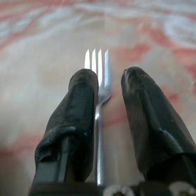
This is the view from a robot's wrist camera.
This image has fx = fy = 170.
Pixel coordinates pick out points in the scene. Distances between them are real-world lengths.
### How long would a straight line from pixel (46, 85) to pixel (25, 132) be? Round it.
I'd say 2 inches.

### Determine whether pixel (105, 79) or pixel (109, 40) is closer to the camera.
Pixel (105, 79) is closer to the camera.

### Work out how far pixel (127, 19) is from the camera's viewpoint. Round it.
Approximately 10 inches.

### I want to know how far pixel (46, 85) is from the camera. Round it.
6 inches from the camera.

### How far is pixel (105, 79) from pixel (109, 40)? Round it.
~3 inches

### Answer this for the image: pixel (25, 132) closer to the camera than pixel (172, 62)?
Yes.

